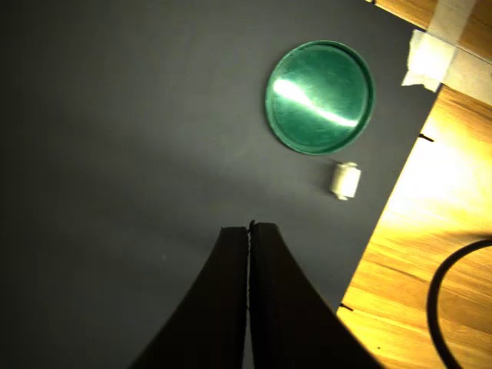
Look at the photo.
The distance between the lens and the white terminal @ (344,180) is 33 cm.
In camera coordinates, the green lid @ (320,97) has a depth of 32 cm.
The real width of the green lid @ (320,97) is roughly 8 cm.
